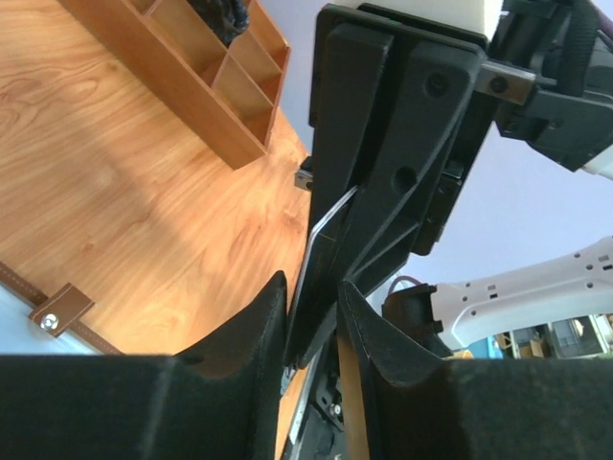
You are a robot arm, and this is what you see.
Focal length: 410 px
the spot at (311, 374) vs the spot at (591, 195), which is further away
The spot at (591, 195)
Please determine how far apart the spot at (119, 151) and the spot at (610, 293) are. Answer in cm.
Approximately 45.7 cm
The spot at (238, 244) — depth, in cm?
Approximately 45.1 cm
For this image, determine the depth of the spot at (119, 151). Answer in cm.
Approximately 36.0 cm
